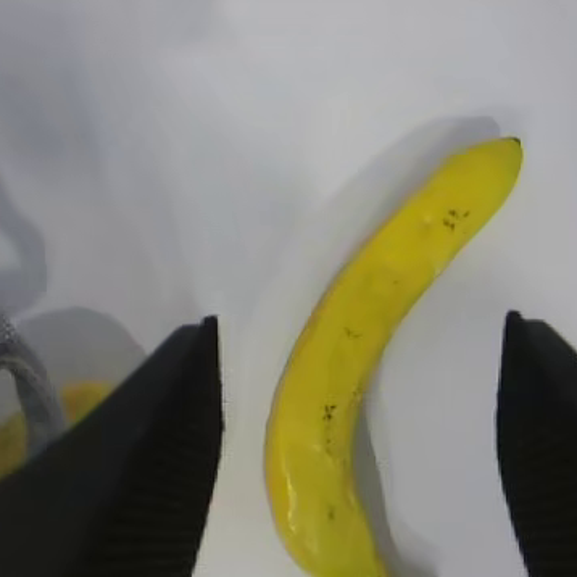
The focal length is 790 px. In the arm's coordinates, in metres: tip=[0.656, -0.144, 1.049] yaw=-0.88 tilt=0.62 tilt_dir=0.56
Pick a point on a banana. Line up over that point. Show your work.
Banana: at (363, 386)
Spot straight below the gripper: (301, 363)
Gap right in the image ≈ 0.026 m
Gap up in the image ≈ -0.010 m
Image right, in the arm's axes = (cos(yaw), sin(yaw)) = (cos(-0.88), sin(-0.88)) = (0.637, -0.771)
Image up, in the arm's axes = (-sin(yaw), cos(yaw)) = (0.771, 0.637)
Move = gap right × image right + gap up × image up = 0.026 × (0.637, -0.771) + (-0.010) × (0.771, 0.637) = (0.009, -0.026) m
Goal = tip + move = (0.656, -0.144) + (0.009, -0.026) = (0.665, -0.170) m
Length of the move = √(0.009² + (-0.026)²) = 0.028 m
Lined up before the move (within 0.02 m)? 0.028 ≥ 0.02, so no
